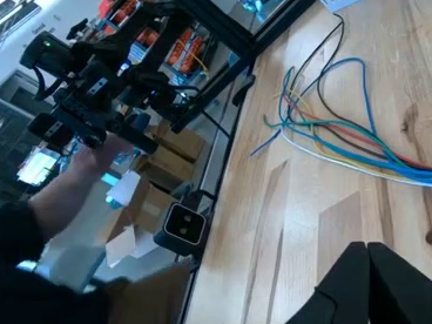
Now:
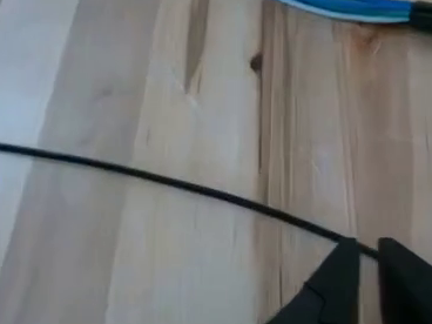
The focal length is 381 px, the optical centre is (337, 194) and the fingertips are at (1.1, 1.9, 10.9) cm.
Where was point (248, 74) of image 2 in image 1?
[426, 247]
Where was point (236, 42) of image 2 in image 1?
[413, 226]
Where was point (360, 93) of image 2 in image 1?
out of view
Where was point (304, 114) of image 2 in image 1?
out of view
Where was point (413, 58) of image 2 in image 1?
out of view
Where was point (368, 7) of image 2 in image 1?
out of view
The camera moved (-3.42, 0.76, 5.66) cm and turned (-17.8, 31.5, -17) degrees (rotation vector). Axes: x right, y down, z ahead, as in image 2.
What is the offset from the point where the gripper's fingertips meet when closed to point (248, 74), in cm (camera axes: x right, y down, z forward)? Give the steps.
Same point in image 1: (426, 247)
Lens distortion: small
Corrected for the turn = (426, 247) rotated by (17.8, -31.5, 17) degrees = (210, 118)
Shift in y = 118 − 74 = 44 px
Pixels from centre = 118 − 194 = -76 px
Depth = (focal length × move down − pixels from centre × move ahead) ÷ shift = (381 × 0.76 − (-76) × 5.66) ÷ 44 = (289.56 − (-430.16)) ÷ 44 = 719.72 ÷ 44 = 16.4 cm
Right of the camera = (x − centre x) × depth ÷ focal length = (248 − 337) × 16.4 ÷ 381 = -3.8 cm
Down from the camera = (y − centre y) × depth ÷ focal length = (74 − 194) × 16.4 ÷ 381 = -5.2 cm
Offset = (right, down, depth) − fingertips = (-3.8, -5.2, 16.4) − (1.1, 1.9, 10.9) = (-4.9, -7.1, 5.5) cm
Between the fingers? no
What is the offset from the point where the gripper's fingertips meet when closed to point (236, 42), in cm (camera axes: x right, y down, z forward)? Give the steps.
Same point in image 1: (413, 226)
Lens distortion: small
Corrected for the turn = (413, 226) rotated by (17.8, -31.5, 17) degrees = (203, 92)
Shift in y = 92 − 42 = 50 px
Pixels from centre = 92 − 194 = -102 px
Depth = (focal length × move down − pixels from centre × move ahead) ÷ shift = (381 × 0.76 − (-102) × 5.66) ÷ 50 = (289.56 − (-577.32)) ÷ 50 = 866.88 ÷ 50 = 17.3 cm
Right of the camera = (x − centre x) × depth ÷ focal length = (236 − 337) × 17.3 ÷ 381 = -4.6 cm
Down from the camera = (y − centre y) × depth ÷ focal length = (42 − 194) × 17.3 ÷ 381 = -6.9 cm
Offset = (right, down, depth) − fingertips = (-4.6, -6.9, 17.3) − (1.1, 1.9, 10.9) = (-5.7, -8.8, 6.4) cm
Between the fingers? no
